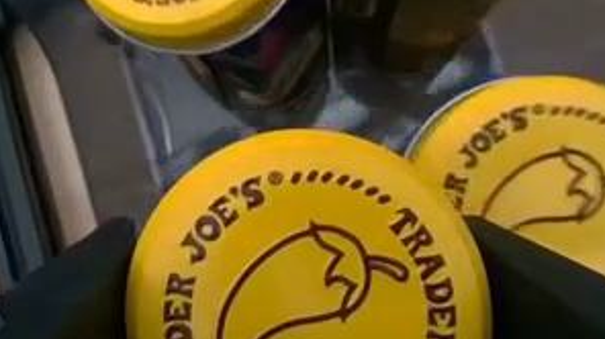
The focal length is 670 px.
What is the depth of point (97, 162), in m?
0.23
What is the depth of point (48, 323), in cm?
6.9
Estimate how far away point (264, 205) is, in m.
0.09
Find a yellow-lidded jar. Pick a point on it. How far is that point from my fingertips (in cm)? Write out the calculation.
Where the fingertips would meet: at (291, 257), depth ~ 11.0 cm
Yellow-lidded jar: at (309, 297), depth ~ 8.3 cm
Ahead = object depth - fingertip depth = 8.3 - 11.0 = -2.7 cm
Right of the fingertips ~ 0.0 cm
Down from the fingertips ~ 0.0 cm
Total distance = sqrt(ahead**2 + right**2 + down**2) = sqrt((-2.7)**2 + 0.0**2 + 0.0**2) = 2.7 cm
